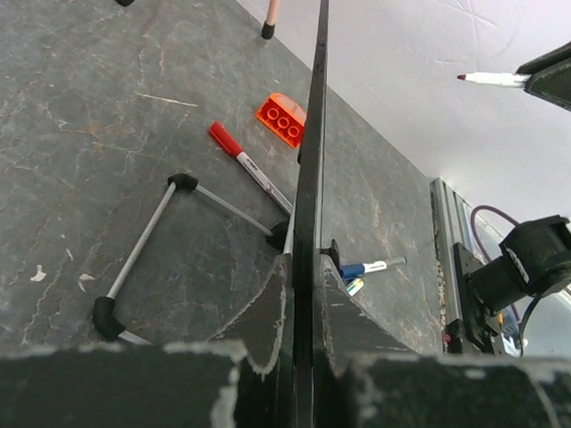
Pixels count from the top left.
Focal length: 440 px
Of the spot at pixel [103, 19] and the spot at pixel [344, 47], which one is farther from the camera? spot at pixel [344, 47]
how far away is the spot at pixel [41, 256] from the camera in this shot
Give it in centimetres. 25.8
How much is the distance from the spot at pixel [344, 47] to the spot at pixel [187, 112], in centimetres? 40.8
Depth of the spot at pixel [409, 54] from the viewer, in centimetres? 72.4
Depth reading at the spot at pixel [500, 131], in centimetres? 76.1
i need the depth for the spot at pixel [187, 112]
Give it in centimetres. 43.7
